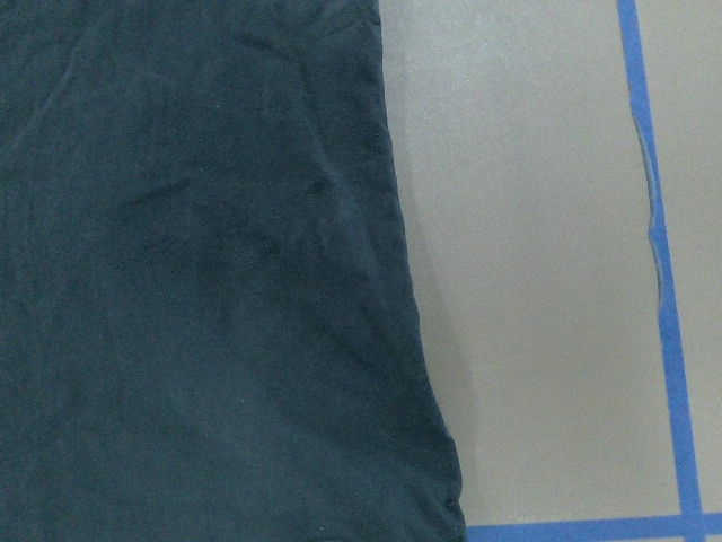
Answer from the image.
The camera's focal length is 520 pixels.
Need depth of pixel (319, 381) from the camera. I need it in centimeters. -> ~26 centimeters
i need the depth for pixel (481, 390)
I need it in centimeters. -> ~26 centimeters
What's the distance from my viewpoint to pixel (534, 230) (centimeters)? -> ~27 centimeters
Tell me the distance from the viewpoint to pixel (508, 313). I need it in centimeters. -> ~26 centimeters
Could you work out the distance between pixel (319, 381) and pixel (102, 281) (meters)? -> ~0.12 meters
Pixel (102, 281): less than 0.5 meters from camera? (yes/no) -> Yes
